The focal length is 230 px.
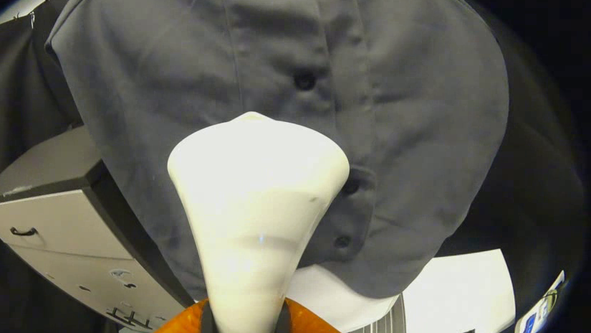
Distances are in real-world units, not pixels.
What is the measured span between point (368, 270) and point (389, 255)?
3.5 cm

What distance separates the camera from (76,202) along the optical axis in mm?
178

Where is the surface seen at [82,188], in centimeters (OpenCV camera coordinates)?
(-22.9, 1.7, 17.1)

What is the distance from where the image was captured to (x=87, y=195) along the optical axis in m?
0.177

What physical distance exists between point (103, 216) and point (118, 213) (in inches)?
0.96

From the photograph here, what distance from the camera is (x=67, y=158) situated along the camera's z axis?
0.208m

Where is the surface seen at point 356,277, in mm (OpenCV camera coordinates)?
(85, 153, 252)

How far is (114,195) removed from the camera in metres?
0.218

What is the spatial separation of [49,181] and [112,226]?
119 mm

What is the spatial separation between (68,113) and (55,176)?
3.142 feet

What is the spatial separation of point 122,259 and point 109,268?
0.075m

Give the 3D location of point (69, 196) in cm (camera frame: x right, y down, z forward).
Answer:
(-26.3, 2.7, 17.1)

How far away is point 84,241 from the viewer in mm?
221

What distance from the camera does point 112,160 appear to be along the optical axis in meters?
0.162

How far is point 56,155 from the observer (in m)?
0.229

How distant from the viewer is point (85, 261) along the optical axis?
0.840 ft

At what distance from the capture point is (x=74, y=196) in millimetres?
173
